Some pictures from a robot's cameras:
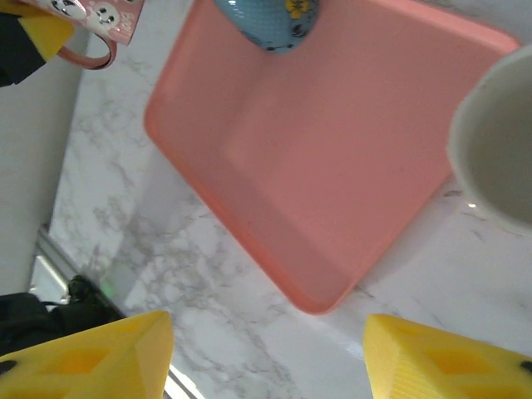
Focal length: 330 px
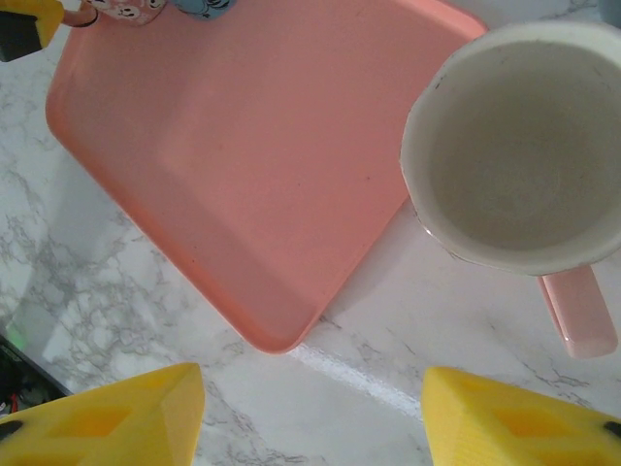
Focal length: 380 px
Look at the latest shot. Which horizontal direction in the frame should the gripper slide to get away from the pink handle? left
